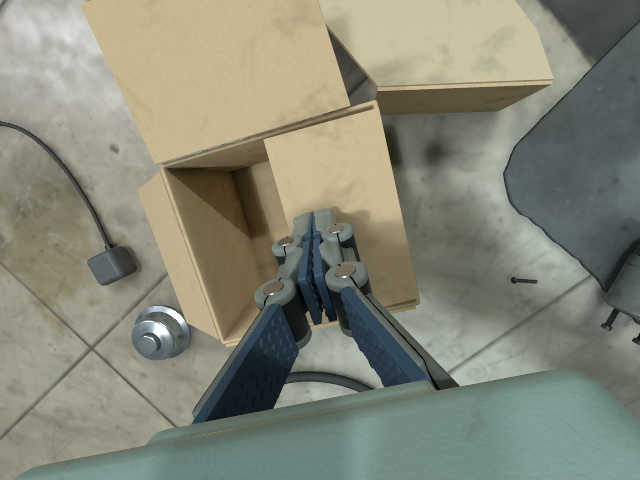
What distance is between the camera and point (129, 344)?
1.205 feet

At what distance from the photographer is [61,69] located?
1.005 ft

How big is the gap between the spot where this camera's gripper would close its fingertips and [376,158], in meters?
0.06

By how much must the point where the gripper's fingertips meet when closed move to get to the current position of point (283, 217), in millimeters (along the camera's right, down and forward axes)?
(-37, -25, 145)

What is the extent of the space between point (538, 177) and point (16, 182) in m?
0.55

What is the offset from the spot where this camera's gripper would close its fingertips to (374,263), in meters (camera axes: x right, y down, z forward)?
(0.037, 0.015, 0.025)

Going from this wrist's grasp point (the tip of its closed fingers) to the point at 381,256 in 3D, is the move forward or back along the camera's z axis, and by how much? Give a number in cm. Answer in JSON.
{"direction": "forward", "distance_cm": 2.4}

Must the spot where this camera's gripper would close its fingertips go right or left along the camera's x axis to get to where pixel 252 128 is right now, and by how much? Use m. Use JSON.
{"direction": "left", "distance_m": 0.040}

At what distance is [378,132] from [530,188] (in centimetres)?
19.9

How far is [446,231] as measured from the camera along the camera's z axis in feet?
1.01

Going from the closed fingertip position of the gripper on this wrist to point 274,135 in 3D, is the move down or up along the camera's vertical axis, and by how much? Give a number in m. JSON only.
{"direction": "up", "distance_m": 0.067}

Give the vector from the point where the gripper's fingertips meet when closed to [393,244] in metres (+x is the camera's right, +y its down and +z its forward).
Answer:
(0.049, 0.002, 0.023)

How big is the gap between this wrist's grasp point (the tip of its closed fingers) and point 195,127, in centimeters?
10.4

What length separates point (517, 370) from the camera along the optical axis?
332mm

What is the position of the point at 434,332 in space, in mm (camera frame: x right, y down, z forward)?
(127, 103, 331)

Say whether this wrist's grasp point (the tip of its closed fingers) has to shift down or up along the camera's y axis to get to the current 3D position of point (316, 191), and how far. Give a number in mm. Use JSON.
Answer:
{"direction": "up", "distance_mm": 31}

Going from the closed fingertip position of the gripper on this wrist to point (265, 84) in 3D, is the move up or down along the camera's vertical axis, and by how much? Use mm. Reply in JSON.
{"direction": "up", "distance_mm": 91}

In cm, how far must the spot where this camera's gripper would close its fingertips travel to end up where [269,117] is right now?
8.1

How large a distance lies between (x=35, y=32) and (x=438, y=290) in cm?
49.2

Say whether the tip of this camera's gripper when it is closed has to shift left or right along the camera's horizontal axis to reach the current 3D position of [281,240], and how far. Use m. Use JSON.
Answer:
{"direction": "left", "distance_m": 0.018}
